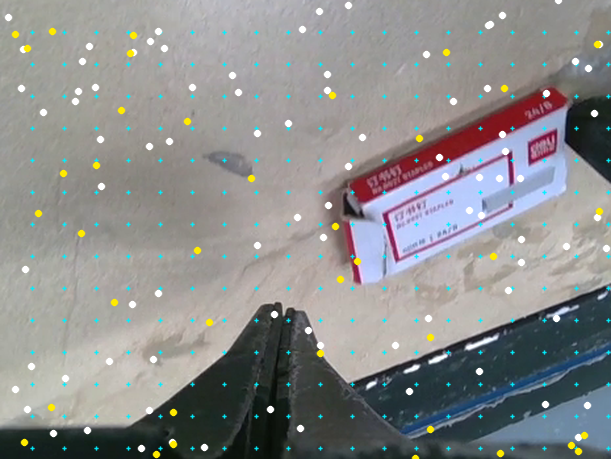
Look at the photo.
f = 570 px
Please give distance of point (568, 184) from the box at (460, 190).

6.4 centimeters.

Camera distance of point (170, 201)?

14.9 centimeters.

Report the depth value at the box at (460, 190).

16.9 centimeters.

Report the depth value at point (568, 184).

20.7 centimeters.

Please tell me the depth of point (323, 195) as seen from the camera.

16.7 centimeters.

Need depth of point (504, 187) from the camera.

17.5 centimeters.

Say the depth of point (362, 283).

18.7 centimeters.

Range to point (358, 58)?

13.9 centimeters.

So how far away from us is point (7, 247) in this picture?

14.2 centimeters.

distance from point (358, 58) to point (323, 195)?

4.4 centimeters.

